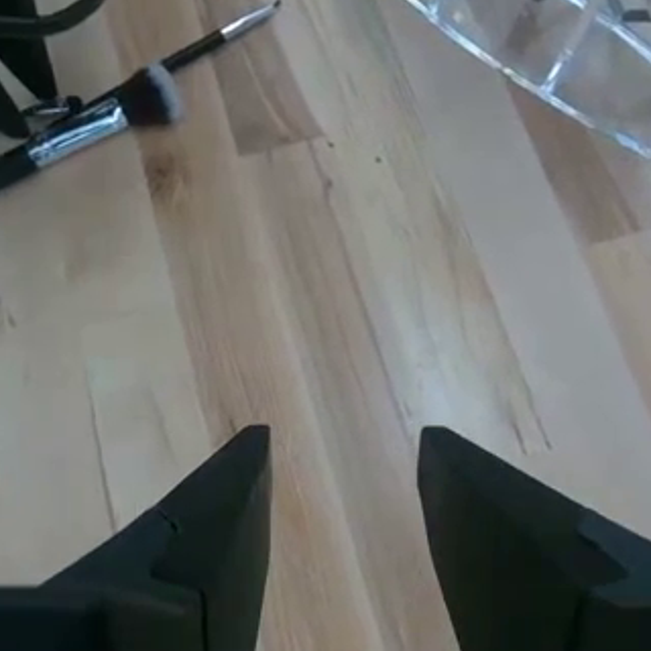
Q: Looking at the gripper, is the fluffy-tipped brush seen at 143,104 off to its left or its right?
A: left
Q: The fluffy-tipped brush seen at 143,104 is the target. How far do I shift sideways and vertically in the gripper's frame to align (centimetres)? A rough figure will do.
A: left 8 centimetres, up 5 centimetres
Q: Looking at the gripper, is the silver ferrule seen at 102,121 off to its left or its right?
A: left
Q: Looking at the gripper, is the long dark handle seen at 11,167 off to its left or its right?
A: left
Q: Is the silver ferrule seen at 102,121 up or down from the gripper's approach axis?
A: up
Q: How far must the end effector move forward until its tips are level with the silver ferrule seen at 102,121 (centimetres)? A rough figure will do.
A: 22 centimetres
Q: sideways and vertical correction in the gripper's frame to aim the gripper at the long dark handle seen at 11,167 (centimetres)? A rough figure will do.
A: left 13 centimetres, up 2 centimetres
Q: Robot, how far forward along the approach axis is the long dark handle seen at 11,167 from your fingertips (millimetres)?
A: 206 millimetres
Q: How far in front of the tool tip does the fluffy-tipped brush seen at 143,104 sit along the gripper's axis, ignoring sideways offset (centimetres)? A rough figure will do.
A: 23 centimetres
